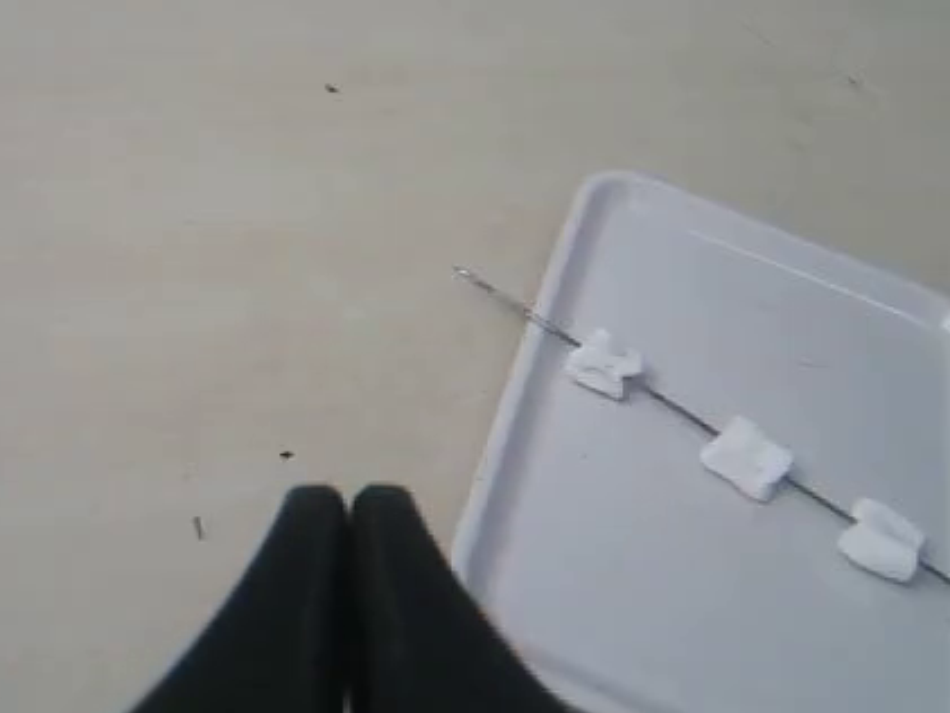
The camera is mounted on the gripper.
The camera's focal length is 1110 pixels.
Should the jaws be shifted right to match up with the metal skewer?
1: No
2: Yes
2
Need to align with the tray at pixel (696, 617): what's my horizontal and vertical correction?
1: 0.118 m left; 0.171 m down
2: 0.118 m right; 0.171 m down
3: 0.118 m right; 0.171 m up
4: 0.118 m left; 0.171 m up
2
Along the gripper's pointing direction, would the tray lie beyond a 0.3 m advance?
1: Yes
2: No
2
